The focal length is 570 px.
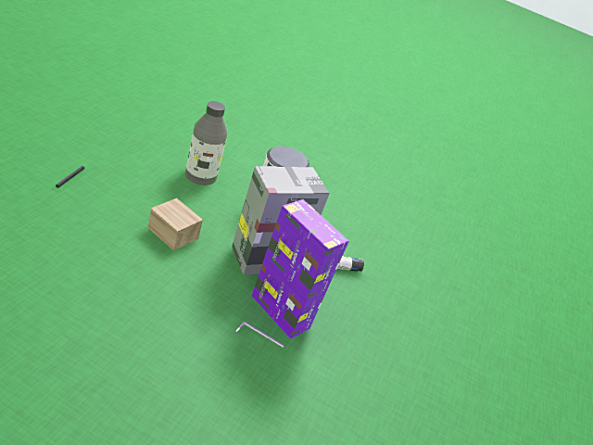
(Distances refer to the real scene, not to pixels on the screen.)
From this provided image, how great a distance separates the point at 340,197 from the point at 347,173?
0.318ft

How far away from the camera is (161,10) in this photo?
5.182ft

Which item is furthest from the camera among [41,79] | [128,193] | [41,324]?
[41,79]

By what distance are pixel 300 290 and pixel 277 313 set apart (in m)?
0.070

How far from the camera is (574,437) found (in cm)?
80.3

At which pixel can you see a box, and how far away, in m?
(298, 267), 0.743 m

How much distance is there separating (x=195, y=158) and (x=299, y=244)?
0.339 metres

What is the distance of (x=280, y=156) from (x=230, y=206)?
12.6 centimetres

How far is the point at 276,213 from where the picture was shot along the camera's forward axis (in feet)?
2.638

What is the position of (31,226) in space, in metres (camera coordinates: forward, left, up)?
(0.821, 0.379, -0.006)

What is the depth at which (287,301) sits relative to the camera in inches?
30.63

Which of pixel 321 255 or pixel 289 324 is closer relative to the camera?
pixel 321 255

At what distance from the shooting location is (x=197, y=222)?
87.1cm

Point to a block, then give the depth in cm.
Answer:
(174,223), 85.2 cm

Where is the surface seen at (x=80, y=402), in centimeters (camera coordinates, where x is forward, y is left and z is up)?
(63.7, 24.0, -20.0)

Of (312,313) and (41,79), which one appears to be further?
(41,79)

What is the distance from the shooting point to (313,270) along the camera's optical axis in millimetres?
723

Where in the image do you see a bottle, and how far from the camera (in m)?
(207,146), 0.963 m

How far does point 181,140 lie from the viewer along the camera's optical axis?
3.623 feet

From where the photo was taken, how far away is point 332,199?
109.3 cm
